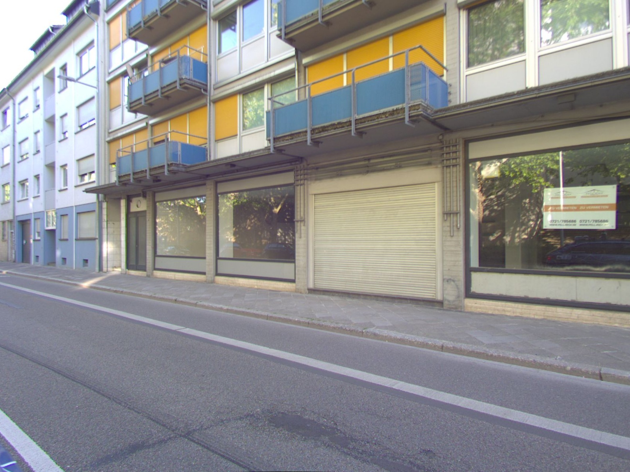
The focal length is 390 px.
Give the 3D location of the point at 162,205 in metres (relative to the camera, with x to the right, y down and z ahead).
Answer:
(-6.25, -1.24, 15.72)

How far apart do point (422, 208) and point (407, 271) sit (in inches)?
54.1

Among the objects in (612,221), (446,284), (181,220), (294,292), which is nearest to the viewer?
(612,221)

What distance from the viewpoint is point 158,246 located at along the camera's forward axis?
50.9ft

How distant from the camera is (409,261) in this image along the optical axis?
8.79 metres

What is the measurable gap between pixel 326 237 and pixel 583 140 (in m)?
5.55

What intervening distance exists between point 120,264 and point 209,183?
27.6 ft

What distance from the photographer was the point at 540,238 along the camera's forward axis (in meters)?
14.2

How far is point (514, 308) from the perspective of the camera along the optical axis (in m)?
7.51

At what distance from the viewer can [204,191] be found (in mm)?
13342

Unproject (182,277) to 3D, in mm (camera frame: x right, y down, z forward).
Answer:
(-4879, 1471, 14107)

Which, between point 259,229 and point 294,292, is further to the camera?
point 259,229

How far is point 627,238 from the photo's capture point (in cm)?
1775

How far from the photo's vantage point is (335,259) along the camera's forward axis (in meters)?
10.0

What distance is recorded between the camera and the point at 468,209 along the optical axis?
316 inches

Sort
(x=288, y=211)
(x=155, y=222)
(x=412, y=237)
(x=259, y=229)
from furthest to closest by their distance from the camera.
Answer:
(x=288, y=211) → (x=259, y=229) → (x=155, y=222) → (x=412, y=237)

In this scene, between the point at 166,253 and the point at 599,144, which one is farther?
the point at 166,253

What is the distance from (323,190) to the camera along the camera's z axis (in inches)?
401

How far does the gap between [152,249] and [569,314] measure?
45.0ft

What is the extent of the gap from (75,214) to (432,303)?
19413 millimetres

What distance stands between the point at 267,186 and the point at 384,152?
12.5 ft

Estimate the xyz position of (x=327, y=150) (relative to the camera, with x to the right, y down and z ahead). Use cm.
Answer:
(28, -205, 969)
